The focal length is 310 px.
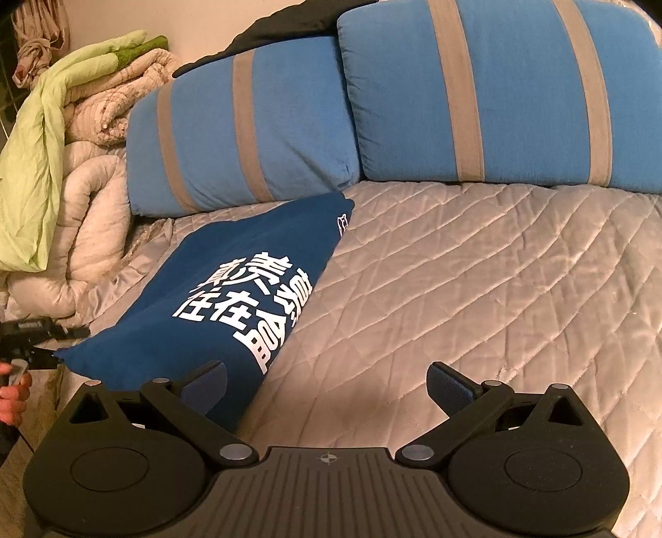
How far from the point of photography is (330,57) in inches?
17.17

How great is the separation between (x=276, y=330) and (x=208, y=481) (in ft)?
0.754

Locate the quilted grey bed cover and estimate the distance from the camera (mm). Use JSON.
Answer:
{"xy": [475, 289], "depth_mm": 294}

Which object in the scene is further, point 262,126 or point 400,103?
point 262,126

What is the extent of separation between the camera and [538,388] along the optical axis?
19.4cm

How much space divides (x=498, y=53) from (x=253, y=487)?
51.3cm

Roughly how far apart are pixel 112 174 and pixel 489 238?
2.673ft

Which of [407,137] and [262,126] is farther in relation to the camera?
[262,126]

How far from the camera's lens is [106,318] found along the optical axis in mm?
481

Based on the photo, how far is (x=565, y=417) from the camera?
0.068m

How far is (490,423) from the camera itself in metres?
0.070

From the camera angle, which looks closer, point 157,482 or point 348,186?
point 157,482

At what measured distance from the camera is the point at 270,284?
0.290 metres

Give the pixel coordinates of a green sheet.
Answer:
(58, 136)

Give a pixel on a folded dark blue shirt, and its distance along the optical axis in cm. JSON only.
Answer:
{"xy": [232, 289], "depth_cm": 27.5}

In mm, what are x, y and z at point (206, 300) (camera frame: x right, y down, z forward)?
(-111, 10, 267)

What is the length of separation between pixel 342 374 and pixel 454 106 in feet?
1.290

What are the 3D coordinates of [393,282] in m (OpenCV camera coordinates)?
(0.072, -0.008, 0.340)

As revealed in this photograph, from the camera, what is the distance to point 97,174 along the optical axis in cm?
55.4

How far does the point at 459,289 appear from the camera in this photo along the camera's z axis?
30.4 cm
